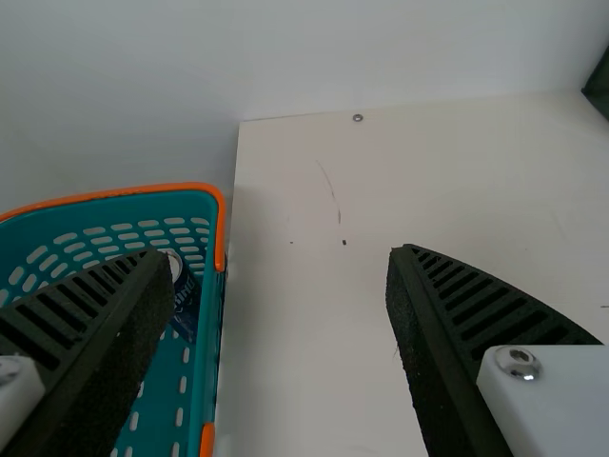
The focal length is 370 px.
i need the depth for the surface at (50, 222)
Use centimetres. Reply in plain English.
Seen from the camera, the surface at (50, 222) lies at a depth of 43.2 centimetres.
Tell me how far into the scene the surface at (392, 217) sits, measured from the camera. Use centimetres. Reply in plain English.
Looking through the camera, the surface at (392, 217) is about 42.0 centimetres away.
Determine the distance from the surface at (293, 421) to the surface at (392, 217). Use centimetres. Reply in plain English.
The surface at (392, 217) lies at a distance from the surface at (293, 421) of about 23.2 centimetres.
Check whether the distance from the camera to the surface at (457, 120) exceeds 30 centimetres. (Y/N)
Y
